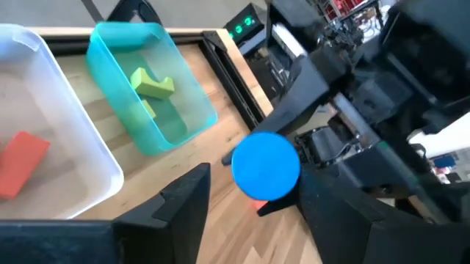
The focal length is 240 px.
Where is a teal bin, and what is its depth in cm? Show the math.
Pixel: (131, 46)
Edges: (109, 103), (182, 57)
Size in pixels = sqrt((182 - 109)^2 + (103 - 57)^2) = 86 px
True size: about 13.7 cm
Depth = focal length * true size / size in pixels = 240 * 13.7 / 86 = 38.2 cm
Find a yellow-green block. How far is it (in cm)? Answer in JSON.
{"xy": [150, 88], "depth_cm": 36.9}
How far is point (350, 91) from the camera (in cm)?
15.9
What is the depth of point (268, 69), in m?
2.372
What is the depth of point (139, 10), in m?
0.414
